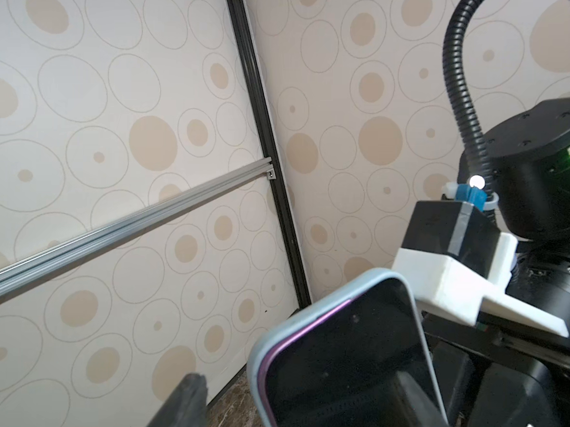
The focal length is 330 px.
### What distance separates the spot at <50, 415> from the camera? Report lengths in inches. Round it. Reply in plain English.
The spot at <50, 415> lies at roughly 22in from the camera.

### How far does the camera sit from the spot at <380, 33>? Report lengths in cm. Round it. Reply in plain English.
The distance between the lens and the spot at <380, 33> is 67cm.

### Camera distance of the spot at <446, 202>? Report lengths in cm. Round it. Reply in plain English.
Along the camera's viewing axis, the spot at <446, 202> is 15cm out.

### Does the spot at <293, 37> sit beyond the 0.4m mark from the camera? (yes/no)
Yes.

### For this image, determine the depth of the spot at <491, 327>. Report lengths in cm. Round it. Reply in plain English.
The camera sees the spot at <491, 327> at a depth of 18cm.

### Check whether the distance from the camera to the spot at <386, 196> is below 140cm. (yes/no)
Yes.

